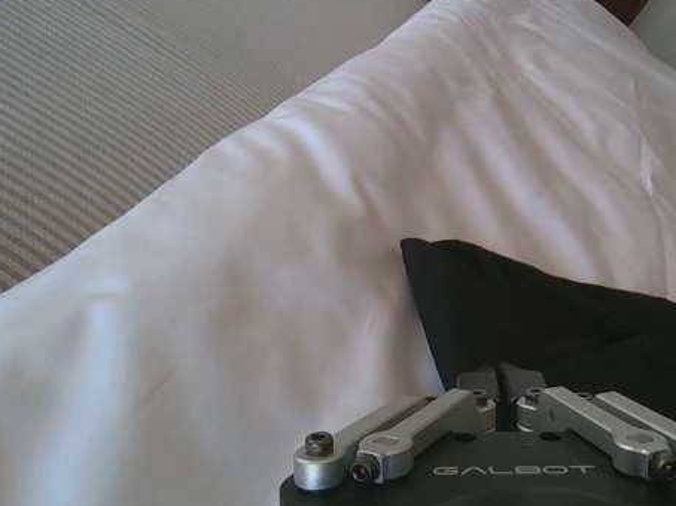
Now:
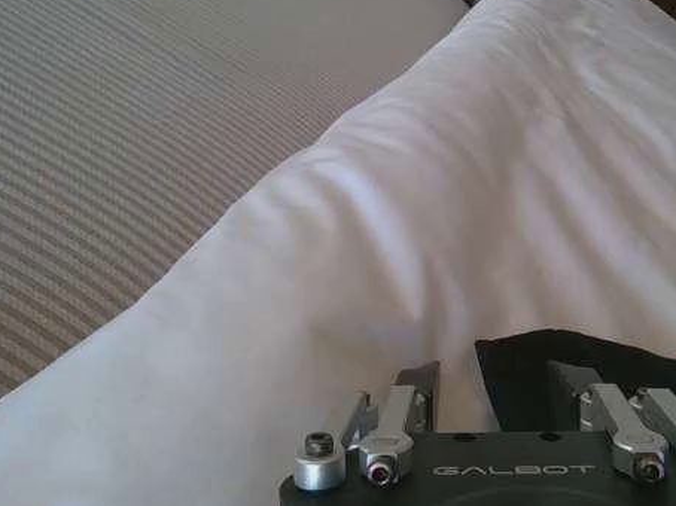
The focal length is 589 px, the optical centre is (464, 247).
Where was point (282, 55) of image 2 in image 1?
[248, 40]
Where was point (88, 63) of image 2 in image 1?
[72, 39]
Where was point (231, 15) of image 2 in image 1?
[201, 2]
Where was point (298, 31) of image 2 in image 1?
[263, 19]
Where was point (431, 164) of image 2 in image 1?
[369, 122]
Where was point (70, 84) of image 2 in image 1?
[56, 56]
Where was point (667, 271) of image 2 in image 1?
[566, 217]
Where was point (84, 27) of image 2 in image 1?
[66, 7]
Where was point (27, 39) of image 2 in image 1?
[16, 16]
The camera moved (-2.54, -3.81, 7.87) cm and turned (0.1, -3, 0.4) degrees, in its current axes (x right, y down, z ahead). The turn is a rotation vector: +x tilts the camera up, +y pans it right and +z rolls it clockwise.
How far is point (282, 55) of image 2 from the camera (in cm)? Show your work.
In image 1: (248, 40)
Lens distortion: small
With the camera's turn undone = (248, 40) rotated by (-0.1, 3, -0.4) degrees = (281, 46)
Disparity in y = 46 - 55 = -9 px, too small to triangulate
Depth by eye ≈ 68.1 cm
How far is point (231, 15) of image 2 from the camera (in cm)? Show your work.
In image 1: (201, 2)
Lens distortion: small
With the camera's turn undone = (201, 2) rotated by (-0.1, 3, -0.4) degrees = (236, 10)
Disparity in x = 236 - 231 = 5 px, too small to triangulate
Depth by eye ≈ 68.7 cm
